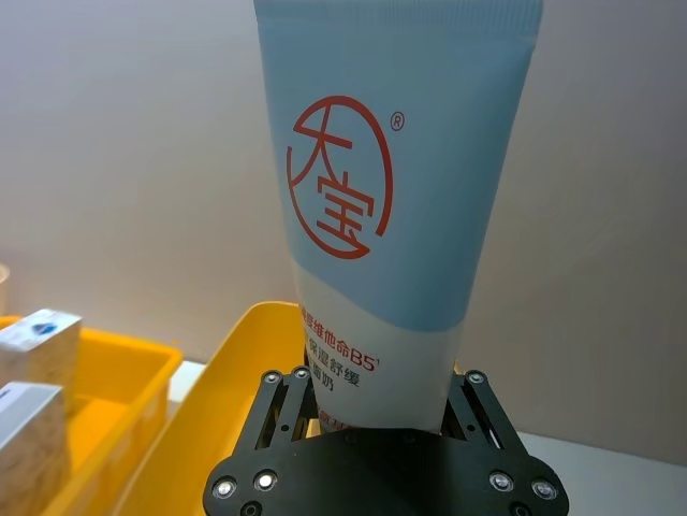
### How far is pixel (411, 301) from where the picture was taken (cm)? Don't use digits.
nine centimetres

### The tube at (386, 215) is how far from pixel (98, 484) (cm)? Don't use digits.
thirty-one centimetres

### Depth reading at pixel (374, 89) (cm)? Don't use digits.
seven centimetres

